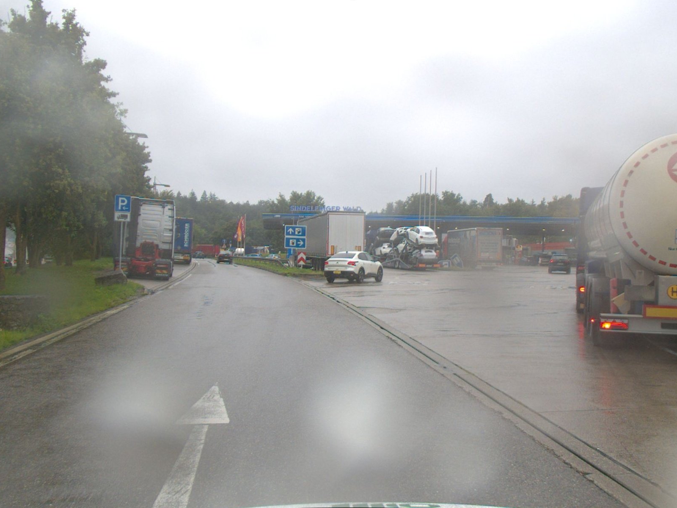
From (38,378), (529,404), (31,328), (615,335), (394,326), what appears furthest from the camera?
(394,326)

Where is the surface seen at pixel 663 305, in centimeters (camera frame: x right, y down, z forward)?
(466, 71, 971)

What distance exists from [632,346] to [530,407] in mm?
3332

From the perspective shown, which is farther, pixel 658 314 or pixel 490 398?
pixel 658 314

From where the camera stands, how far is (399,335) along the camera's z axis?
42.6 feet

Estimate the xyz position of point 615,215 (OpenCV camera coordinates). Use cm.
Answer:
(406, -53, 995)

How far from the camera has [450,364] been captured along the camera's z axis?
959 centimetres

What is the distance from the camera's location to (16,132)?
1859cm

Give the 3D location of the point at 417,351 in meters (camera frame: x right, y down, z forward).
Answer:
(1.25, 1.47, 10.80)

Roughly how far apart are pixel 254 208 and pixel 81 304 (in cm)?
3018

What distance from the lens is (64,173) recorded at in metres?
18.5

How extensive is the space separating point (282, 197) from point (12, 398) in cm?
4070

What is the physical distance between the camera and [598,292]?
10.1 m

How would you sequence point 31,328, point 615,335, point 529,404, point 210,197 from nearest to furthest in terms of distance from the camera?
point 529,404, point 615,335, point 31,328, point 210,197

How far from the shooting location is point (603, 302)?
1006cm

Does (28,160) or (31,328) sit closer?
(31,328)

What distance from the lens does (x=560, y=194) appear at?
10485 millimetres

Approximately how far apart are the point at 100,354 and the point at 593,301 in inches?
290

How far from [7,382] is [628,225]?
871 centimetres

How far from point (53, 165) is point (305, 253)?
2570cm

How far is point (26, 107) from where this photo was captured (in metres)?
17.8

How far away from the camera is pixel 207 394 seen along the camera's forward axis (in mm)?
7272

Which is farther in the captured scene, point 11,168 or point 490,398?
point 11,168
